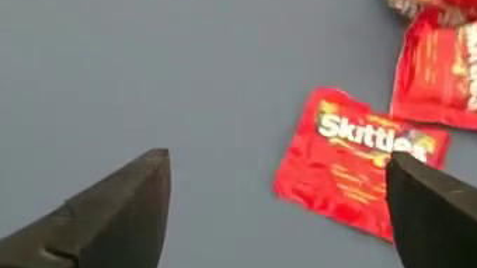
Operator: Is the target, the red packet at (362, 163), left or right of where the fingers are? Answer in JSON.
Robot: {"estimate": "right"}
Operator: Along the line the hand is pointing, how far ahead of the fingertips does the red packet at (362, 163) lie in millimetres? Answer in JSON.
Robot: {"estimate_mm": 113}
